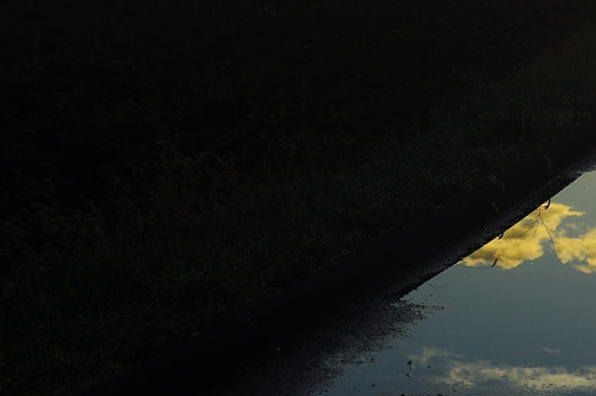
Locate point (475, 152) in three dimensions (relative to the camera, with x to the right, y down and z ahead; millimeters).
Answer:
(1479, -374, 10187)

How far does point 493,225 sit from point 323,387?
131 inches

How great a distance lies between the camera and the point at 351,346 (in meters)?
6.49

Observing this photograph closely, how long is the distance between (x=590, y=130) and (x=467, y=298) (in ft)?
16.1

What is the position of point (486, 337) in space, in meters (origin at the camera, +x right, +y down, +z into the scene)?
(1.02, 0.75, 6.63)

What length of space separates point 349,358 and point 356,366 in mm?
107

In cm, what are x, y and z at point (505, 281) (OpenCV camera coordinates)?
(129, 52, 763)

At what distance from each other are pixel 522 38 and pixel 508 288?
484 inches

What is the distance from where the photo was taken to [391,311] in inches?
278

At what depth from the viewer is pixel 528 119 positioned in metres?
11.3

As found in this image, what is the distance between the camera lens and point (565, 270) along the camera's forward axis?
7859 mm

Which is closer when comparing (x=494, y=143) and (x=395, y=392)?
(x=395, y=392)

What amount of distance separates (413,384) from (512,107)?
19.9 ft

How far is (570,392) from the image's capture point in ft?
18.8

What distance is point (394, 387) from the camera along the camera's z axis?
233 inches

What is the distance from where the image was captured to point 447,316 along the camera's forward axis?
22.9ft

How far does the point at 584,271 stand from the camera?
7.83 meters

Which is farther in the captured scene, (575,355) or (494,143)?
(494,143)

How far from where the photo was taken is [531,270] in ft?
25.8

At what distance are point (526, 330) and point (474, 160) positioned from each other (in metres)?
3.40
